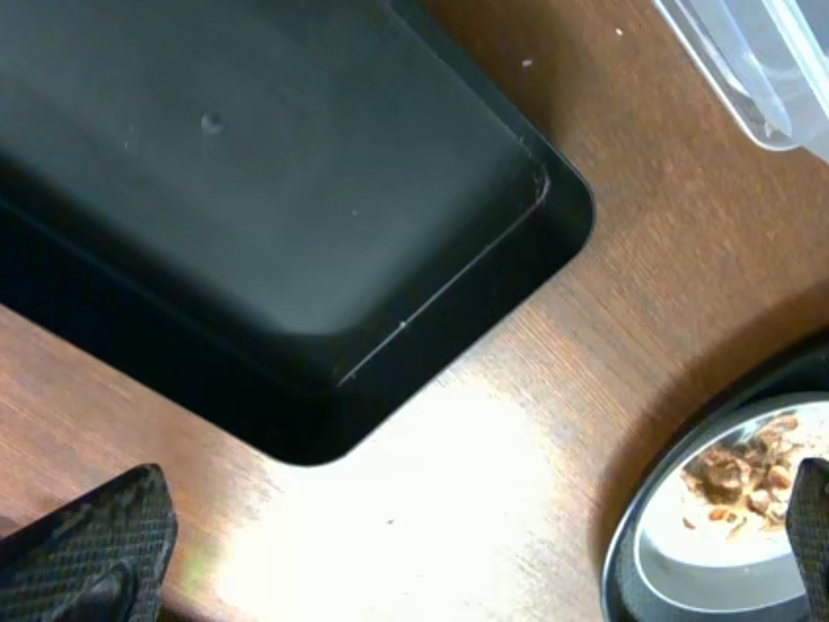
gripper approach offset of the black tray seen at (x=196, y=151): 7 in
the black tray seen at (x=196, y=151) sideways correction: left 5 in
